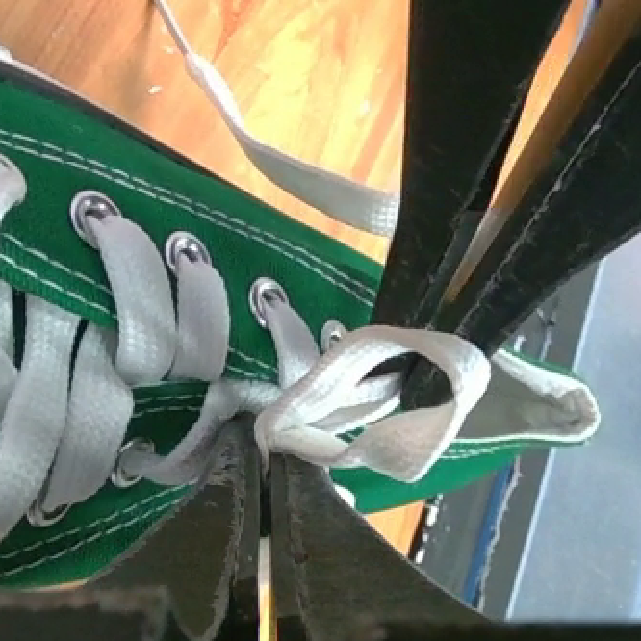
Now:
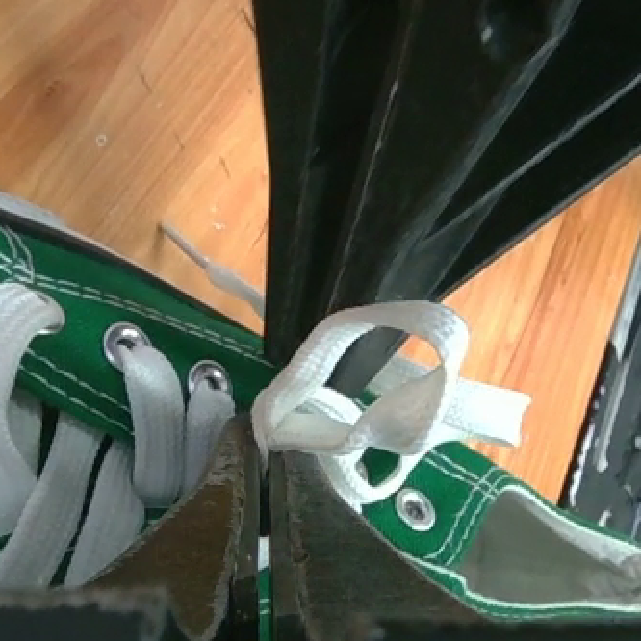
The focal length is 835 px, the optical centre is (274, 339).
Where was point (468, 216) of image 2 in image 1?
moved
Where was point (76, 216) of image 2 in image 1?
[15, 40]
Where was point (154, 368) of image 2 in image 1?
[131, 243]
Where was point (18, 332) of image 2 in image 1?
out of view
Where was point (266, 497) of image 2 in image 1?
on the gripper
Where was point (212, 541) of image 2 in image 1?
on the gripper
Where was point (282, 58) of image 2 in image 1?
moved
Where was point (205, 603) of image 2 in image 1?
on the gripper
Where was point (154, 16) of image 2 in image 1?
out of view
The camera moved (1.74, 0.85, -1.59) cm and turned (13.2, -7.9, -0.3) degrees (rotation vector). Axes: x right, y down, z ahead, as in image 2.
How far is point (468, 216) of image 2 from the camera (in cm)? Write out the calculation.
Match in image 1: it moved, so can't triangulate
Estimated depth ≈ 13.5 cm
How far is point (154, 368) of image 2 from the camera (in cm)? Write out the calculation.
Match in image 1: (131, 243)
Lens distortion: small
With the camera's turn undone = (131, 243) rotated by (-13.2, 7.9, 0.3) degrees = (248, 436)
Shift in x = 248 - 154 = 94 px
Pixels from centre = 248 - 274 = -26 px
Depth = (focal length · move right - pixels from centre · move ahead) / shift = (835 · 1.74 - (-26) · (-1.59)) / 94 = (1452.9 - 41.34) / 94 = 1411.56 / 94 = 15.0 cm
